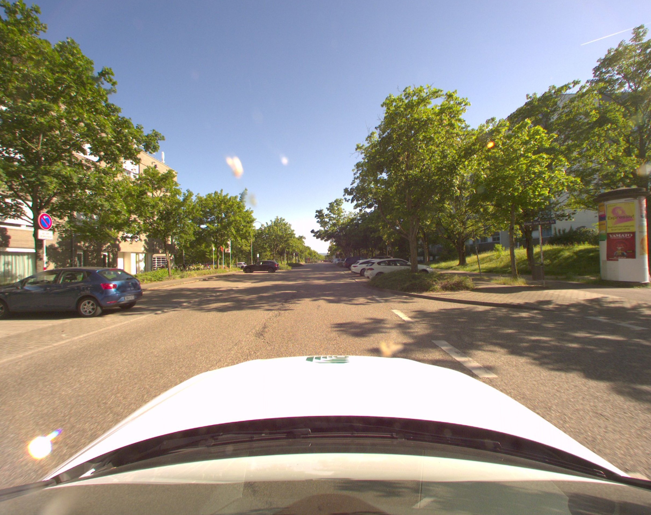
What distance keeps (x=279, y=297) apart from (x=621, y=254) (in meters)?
14.6

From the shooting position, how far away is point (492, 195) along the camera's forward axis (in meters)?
12.6

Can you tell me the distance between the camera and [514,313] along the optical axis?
7.26 metres

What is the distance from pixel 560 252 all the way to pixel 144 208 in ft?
95.0

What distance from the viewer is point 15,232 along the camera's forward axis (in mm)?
14961

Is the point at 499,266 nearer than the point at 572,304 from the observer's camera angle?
No

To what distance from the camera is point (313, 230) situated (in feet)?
158

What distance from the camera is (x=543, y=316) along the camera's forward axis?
6.82 metres

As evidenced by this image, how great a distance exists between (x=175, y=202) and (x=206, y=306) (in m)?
12.6

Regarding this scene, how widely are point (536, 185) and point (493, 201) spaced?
2087 millimetres

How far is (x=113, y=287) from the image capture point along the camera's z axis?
7.87 m

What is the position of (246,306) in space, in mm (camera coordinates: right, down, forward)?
(-2731, 1650, 9027)

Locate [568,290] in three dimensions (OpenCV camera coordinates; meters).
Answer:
(9.39, 1.26, 10.23)

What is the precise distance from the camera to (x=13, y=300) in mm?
7379

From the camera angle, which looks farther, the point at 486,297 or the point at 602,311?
the point at 486,297

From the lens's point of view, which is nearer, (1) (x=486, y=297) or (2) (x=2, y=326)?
(2) (x=2, y=326)

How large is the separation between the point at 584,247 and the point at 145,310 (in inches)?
1159

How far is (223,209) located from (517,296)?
25.6 meters

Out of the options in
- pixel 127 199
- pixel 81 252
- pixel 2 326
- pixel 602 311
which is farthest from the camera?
pixel 81 252

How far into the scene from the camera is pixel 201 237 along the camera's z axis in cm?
2724

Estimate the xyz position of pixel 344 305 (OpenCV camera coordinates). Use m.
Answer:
(0.61, 1.58, 8.71)

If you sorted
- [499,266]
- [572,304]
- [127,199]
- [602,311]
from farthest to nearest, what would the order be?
1. [499,266]
2. [127,199]
3. [572,304]
4. [602,311]

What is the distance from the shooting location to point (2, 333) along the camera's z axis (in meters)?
5.66
